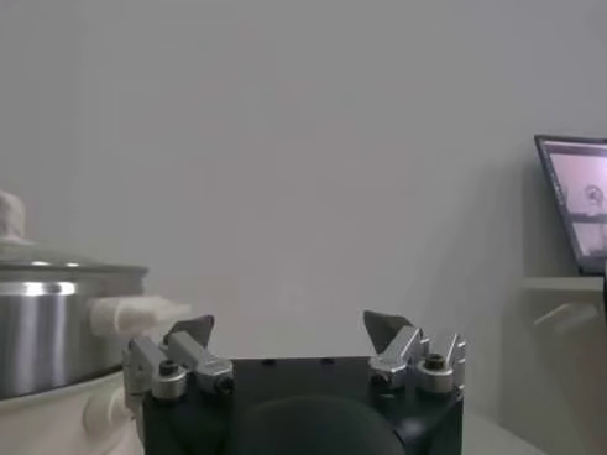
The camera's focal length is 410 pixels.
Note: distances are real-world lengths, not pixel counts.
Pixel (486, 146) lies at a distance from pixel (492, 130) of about 3 cm.
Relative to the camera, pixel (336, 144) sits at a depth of 69 cm.
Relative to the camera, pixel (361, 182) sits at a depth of 69 cm.
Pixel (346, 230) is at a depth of 68 cm.
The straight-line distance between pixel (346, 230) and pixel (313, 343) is 19 cm.
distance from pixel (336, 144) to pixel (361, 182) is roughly 8 cm
